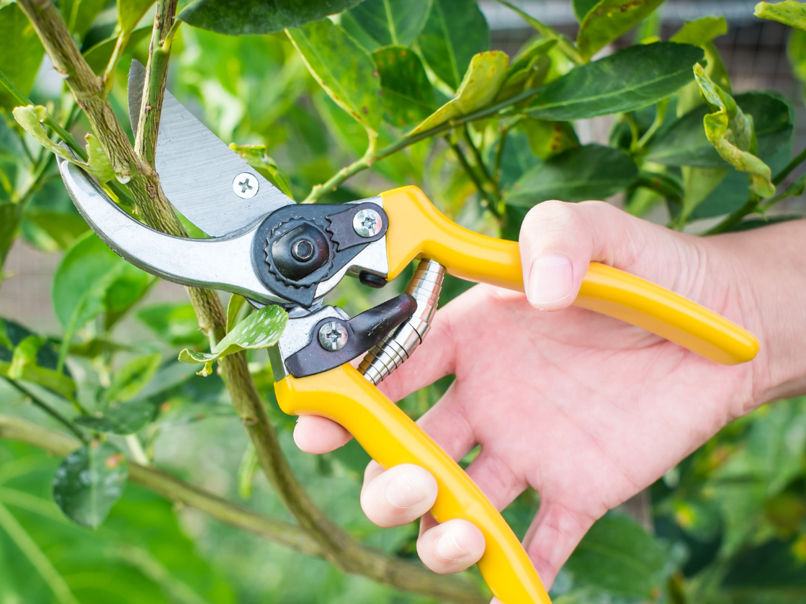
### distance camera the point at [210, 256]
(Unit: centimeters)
Around 29.1 centimetres.

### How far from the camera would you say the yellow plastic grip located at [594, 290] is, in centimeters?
Around 31.4 centimetres.

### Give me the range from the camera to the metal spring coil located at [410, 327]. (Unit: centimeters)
Around 31.1 centimetres.

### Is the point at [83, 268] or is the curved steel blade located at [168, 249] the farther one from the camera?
The point at [83, 268].

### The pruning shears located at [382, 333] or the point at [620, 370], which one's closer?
The pruning shears located at [382, 333].

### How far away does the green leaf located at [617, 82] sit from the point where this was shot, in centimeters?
Around 30.3 centimetres.

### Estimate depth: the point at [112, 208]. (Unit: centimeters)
Around 27.3 centimetres.

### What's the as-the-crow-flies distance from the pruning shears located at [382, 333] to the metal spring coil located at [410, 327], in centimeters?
Around 0.8 centimetres.

